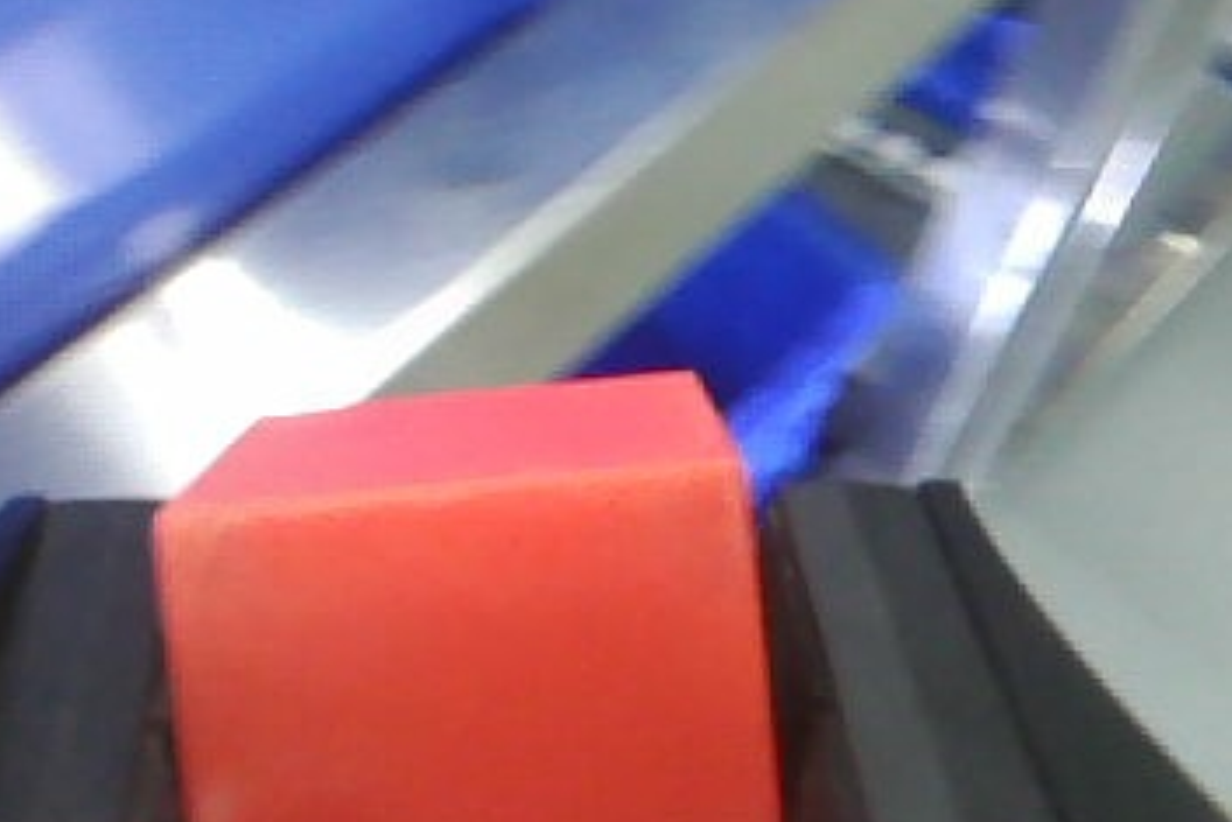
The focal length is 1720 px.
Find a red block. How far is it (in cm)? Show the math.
Pixel: (474, 722)
Endpoints: (183, 760), (768, 704)
Size in the image = √((768 − 183)² + (760 − 704)²) = 588 px
Actual size ≈ 3.4 cm
Distance from the camera = focal length × actual size ÷ size in the image = 1720 × 3.4 ÷ 588 = 9.9 cm
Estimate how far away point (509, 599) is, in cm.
9.9
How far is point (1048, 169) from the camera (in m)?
0.67
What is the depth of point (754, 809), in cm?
10.0
